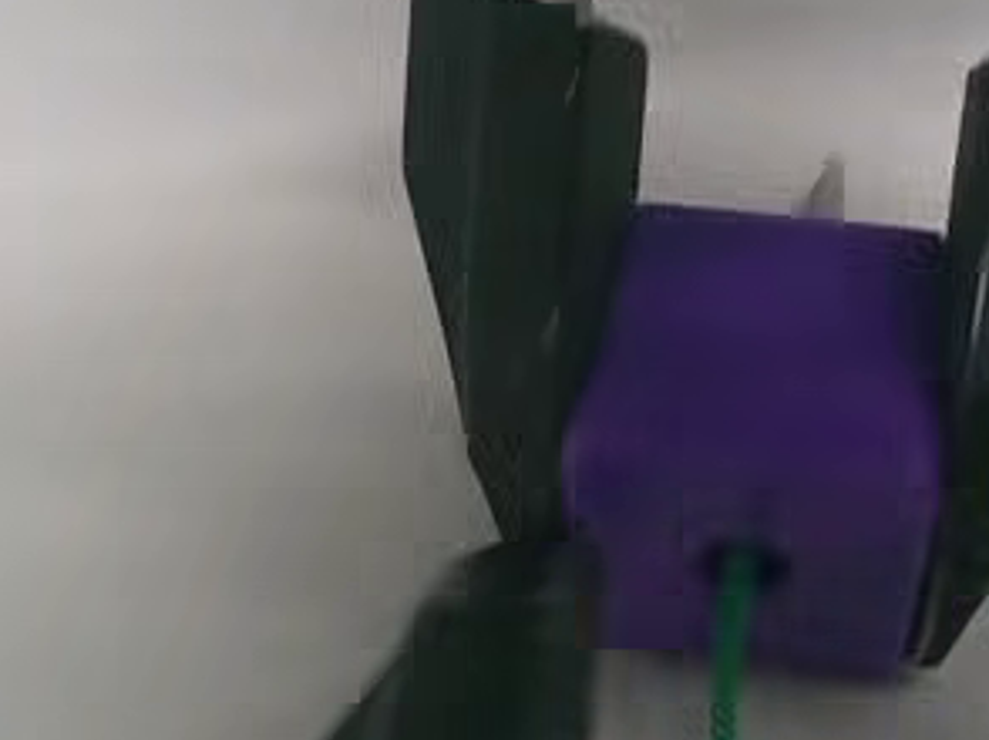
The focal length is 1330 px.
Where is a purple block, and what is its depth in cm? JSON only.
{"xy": [761, 398], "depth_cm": 9.5}
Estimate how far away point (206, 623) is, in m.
0.12
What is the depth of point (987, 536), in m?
0.10
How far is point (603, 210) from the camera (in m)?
0.10
